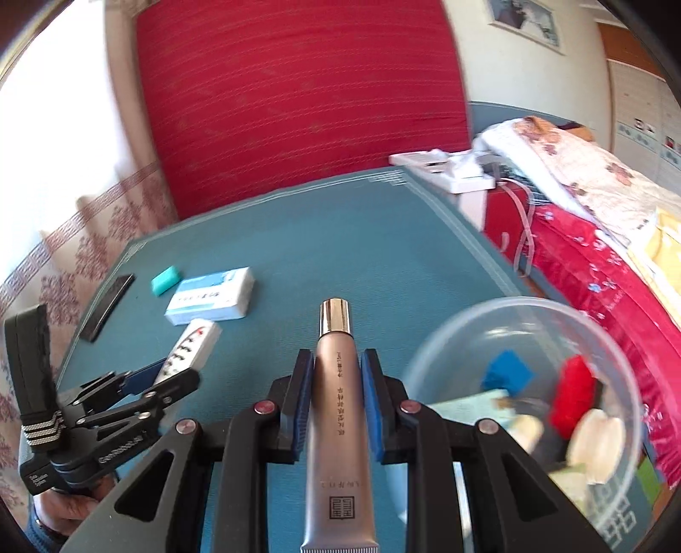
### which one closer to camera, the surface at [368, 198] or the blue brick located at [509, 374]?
The blue brick located at [509, 374].

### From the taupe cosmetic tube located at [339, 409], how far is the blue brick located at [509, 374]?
13.5 centimeters.

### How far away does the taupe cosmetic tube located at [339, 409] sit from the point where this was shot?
9.3 centimeters.

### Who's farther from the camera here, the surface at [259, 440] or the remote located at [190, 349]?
The remote located at [190, 349].

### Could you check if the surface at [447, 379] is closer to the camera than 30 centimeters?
Yes.

